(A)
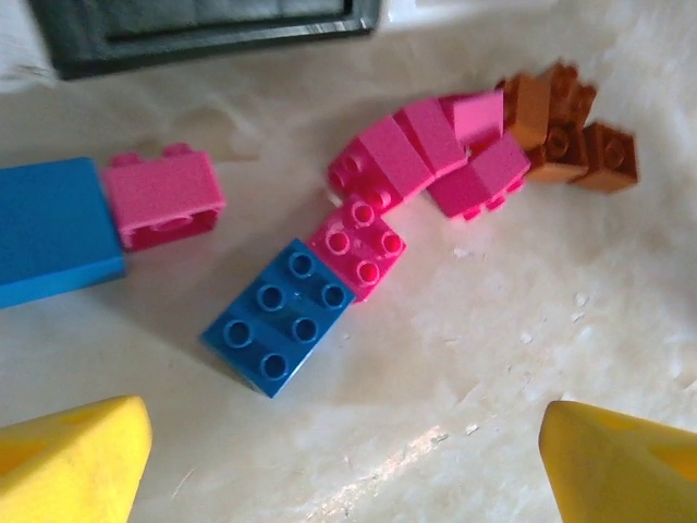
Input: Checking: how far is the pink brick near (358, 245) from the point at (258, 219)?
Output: Approximately 0.042 metres.
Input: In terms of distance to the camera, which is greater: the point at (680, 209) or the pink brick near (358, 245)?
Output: The point at (680, 209).
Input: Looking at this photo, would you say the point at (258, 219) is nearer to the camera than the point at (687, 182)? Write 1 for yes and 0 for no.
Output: 1
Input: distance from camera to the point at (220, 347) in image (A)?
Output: Approximately 0.140 metres.
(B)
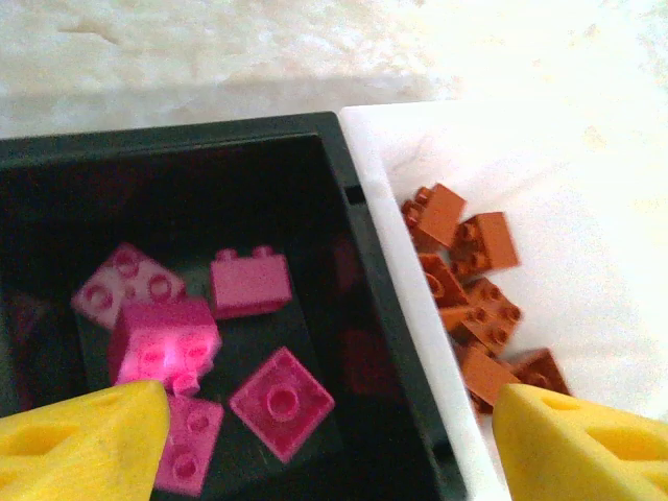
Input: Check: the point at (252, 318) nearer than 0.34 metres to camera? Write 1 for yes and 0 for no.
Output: 1
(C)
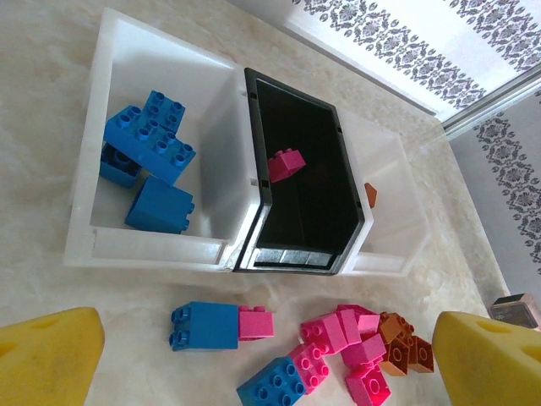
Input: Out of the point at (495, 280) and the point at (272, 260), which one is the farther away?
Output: The point at (495, 280).
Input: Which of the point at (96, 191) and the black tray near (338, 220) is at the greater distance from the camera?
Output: The black tray near (338, 220).
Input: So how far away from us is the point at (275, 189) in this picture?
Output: Approximately 0.375 metres.
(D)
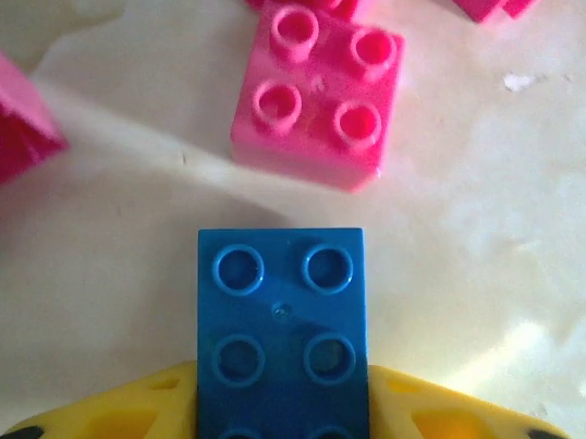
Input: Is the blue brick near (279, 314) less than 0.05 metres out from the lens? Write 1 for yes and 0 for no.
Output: 0
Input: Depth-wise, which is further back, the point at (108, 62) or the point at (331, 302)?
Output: The point at (108, 62).
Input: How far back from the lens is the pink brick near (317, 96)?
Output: Approximately 0.088 metres.
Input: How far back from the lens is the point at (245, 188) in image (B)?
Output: Approximately 0.167 metres.
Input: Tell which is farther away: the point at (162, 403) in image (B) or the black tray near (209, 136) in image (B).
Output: The black tray near (209, 136) in image (B).
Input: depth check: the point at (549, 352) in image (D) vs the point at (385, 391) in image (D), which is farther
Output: The point at (549, 352) in image (D).
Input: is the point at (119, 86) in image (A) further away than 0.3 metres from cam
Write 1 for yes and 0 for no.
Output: 0
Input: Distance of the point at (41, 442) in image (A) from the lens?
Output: Approximately 0.070 metres.
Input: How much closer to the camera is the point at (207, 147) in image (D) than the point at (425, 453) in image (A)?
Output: 0.076 metres.
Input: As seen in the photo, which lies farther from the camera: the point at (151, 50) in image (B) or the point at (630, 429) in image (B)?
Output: The point at (151, 50) in image (B).
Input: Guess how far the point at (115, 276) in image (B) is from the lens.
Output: Approximately 0.163 metres.
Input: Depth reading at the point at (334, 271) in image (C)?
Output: Approximately 0.332 metres.
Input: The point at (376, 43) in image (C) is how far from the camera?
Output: Approximately 0.606 metres.
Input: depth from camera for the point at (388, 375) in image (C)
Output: Approximately 0.362 metres.
